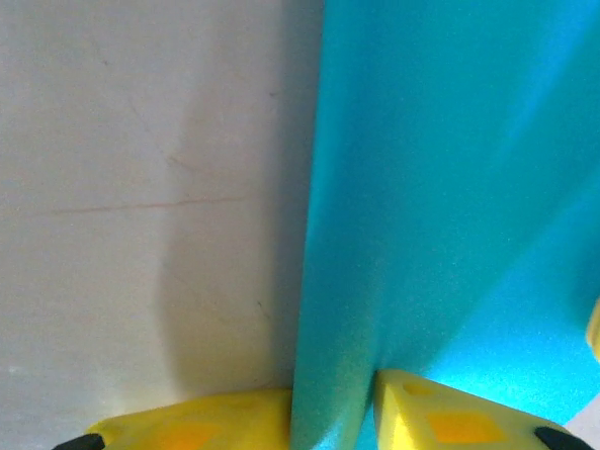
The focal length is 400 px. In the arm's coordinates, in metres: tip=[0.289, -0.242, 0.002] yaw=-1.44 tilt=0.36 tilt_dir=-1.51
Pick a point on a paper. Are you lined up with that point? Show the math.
Paper: pixel (461, 202)
Where the gripper would land: (315, 390)
Offset right in the image ≈ 0.025 m
Offset up in the image ≈ 0.047 m
Image right, in the arm's axes = (cos(yaw), sin(yaw)) = (cos(-1.44), sin(-1.44)) = (0.130, -0.991)
Image up, in the arm's axes = (-sin(yaw), cos(yaw)) = (0.991, 0.130)
Move = offset right · image right + offset up · image up = 0.025 · (0.130, -0.991) + 0.047 · (0.991, 0.130) = (0.050, -0.019) m
New position = tip + move = (0.289, -0.242) + (0.050, -0.019) = (0.339, -0.261) m
Distance to move = √(0.050² + (-0.019)²) = 0.053 m
Lined up (within 0.02 m)? 0.053 ≥ 0.02, so no
